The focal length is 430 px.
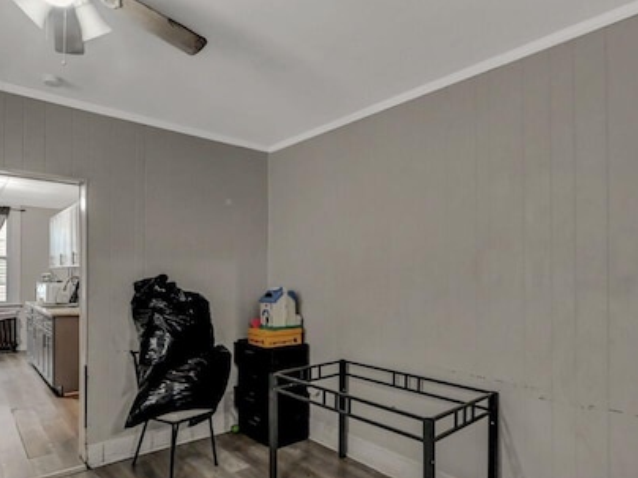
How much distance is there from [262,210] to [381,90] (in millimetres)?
1597

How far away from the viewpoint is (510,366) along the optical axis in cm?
248

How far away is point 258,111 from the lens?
10.9 feet

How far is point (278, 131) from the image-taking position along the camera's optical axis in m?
3.78

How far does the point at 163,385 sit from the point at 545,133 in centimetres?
274

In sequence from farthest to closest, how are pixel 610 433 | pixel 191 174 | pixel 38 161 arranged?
1. pixel 191 174
2. pixel 38 161
3. pixel 610 433

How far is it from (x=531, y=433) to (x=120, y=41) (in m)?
2.99

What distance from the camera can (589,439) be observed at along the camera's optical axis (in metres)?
2.20

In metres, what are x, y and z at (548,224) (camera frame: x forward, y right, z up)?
(2.39, 1.17, 0.07)

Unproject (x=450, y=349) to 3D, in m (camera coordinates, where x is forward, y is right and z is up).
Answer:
(2.73, 0.79, -0.68)

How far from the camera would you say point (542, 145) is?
95.8 inches

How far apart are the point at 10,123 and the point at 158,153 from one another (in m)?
1.03

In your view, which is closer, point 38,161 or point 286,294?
point 38,161

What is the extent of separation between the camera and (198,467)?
2922 mm

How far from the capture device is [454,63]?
268 cm

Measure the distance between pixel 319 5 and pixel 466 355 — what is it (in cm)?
205

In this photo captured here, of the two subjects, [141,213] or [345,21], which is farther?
[141,213]

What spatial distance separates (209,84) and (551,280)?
7.57 feet

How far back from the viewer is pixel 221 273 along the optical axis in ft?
12.2

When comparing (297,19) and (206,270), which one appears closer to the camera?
(297,19)

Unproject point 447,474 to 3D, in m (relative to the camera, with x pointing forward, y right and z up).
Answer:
(2.70, 0.77, -1.44)

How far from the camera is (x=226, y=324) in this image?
12.1ft

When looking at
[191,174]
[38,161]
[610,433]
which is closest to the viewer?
[610,433]
